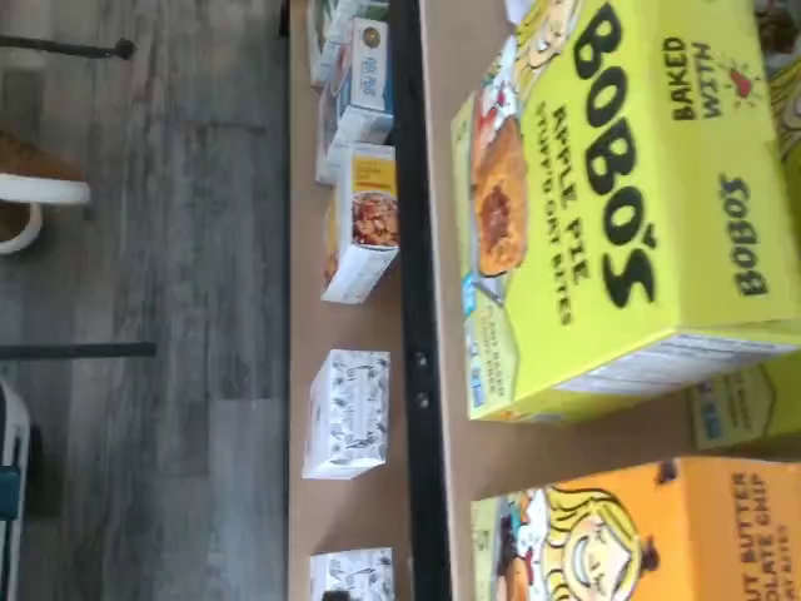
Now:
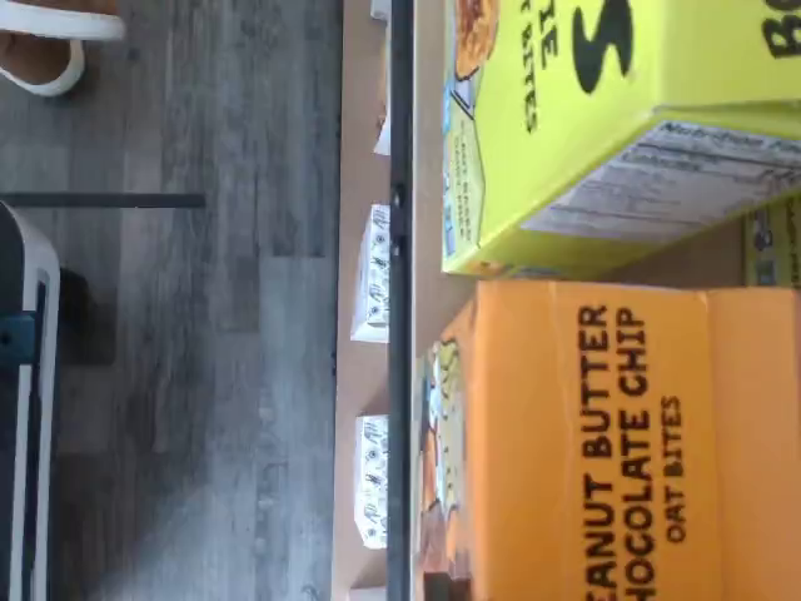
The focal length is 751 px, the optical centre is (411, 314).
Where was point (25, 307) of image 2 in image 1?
[5, 462]
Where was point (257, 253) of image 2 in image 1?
[206, 397]
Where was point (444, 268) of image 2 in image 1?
[472, 416]
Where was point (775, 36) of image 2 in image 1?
[743, 283]
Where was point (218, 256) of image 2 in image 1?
[169, 401]
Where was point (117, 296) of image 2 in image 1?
[65, 445]
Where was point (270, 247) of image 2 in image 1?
[220, 391]
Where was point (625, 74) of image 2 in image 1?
[651, 302]
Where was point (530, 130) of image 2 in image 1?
[564, 323]
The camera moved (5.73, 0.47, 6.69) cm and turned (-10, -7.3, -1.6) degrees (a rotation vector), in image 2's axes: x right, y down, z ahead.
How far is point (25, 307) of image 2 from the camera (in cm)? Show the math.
In image 1: (5, 462)
Lens distortion: small
Corrected for the turn = (5, 462) rotated by (10, 7.3, 1.6) degrees = (125, 315)
Disparity in x = 125 − 25 = 100 px
Pixels from centre = 125 − 411 = -286 px
Depth = (focal length × move right − pixels from centre × move ahead) ÷ disparity = (751 × 5.73 − (-286) × 6.69) ÷ 100 = (4303.23 − (-1913.34)) ÷ 100 = 6216.57 ÷ 100 = 62.2 cm
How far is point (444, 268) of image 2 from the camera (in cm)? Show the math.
In image 1: (472, 416)
Lens distortion: small
Corrected for the turn = (472, 416) rotated by (10, 7.3, 1.6) degrees = (568, 288)
Disparity in x = 568 − 444 = 124 px
Pixels from centre = 568 − 411 = 157 px
Depth = (focal length × move right − pixels from centre × move ahead) ÷ disparity = (751 × 5.73 − 157 × 6.69) ÷ 124 = (4303.23 − 1050.33) ÷ 124 = 3252.9 ÷ 124 = 26.2 cm
